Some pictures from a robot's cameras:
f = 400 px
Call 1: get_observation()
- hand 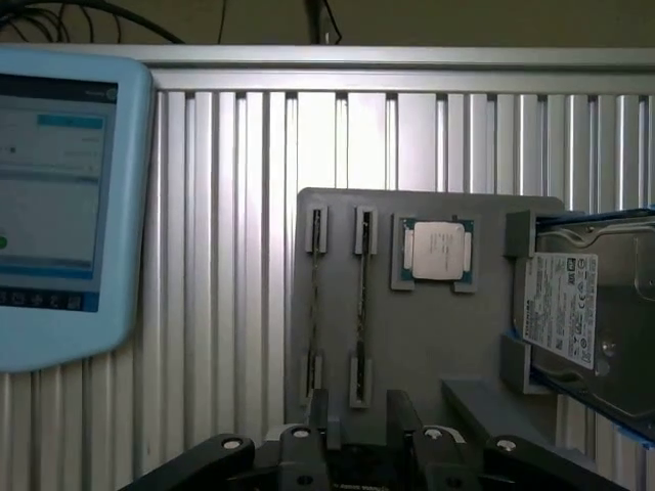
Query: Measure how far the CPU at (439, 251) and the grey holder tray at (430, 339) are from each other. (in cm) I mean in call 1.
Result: Approximately 6.9cm.
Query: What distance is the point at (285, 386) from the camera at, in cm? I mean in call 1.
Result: Approximately 32.1cm.
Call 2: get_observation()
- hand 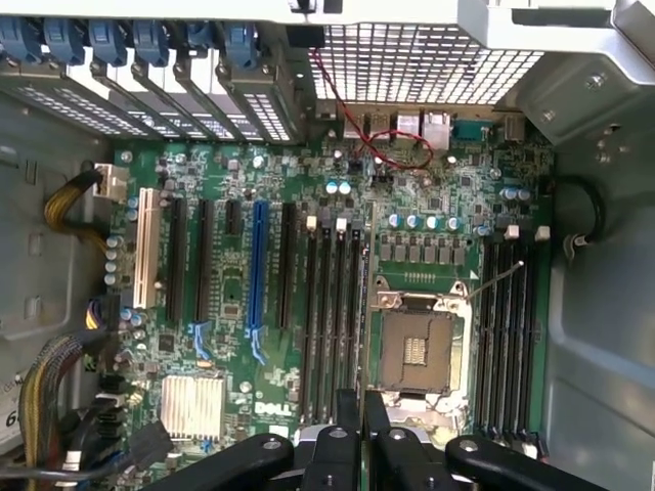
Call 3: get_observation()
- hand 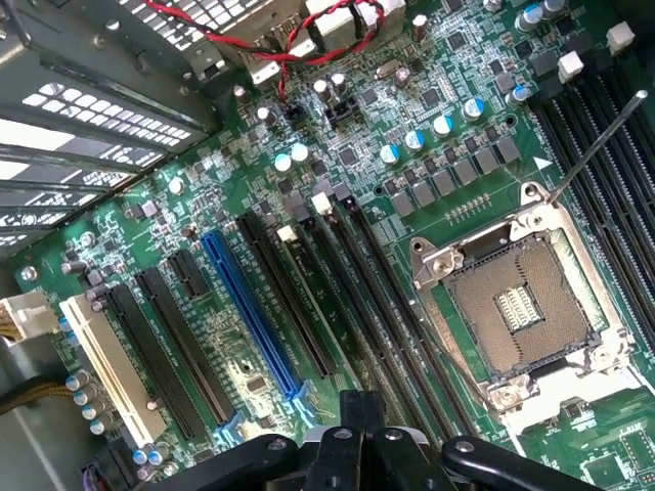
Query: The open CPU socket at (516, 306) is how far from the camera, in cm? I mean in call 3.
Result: Approximately 19.1cm.
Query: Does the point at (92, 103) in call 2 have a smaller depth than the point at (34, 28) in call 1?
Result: Yes.
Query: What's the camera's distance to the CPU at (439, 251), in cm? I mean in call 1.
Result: Approximately 29.6cm.
